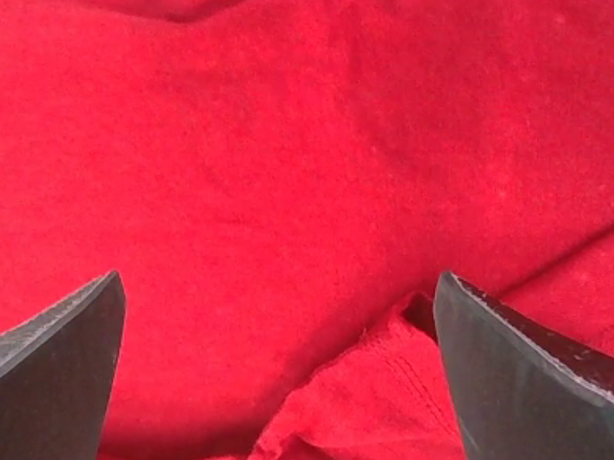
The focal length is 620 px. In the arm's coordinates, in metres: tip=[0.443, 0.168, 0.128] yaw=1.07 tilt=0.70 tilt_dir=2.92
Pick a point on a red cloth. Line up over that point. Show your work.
Red cloth: pixel (281, 154)
Going straight down, the gripper lands at: (341, 204)
Gap right in the picture ≈ -0.026 m
Gap up in the picture ≈ 0.020 m
Picture right, in the arm's axes = (cos(yaw), sin(yaw)) = (cos(1.07), sin(1.07)) = (0.480, 0.877)
Picture up, in the arm's axes = (-sin(yaw), cos(yaw)) = (-0.877, 0.480)
Move = gap right × picture right + gap up × picture up = -0.026 × (0.480, 0.877) + 0.020 × (-0.877, 0.480) = (-0.030, -0.013) m
New position = tip + move = (0.443, 0.168) + (-0.030, -0.013) = (0.413, 0.155) m
Length of the move = √((-0.030)² + (-0.013)²) = 0.033 m
Lined up already (within 0.02 m)? 0.033 ≥ 0.02, so no
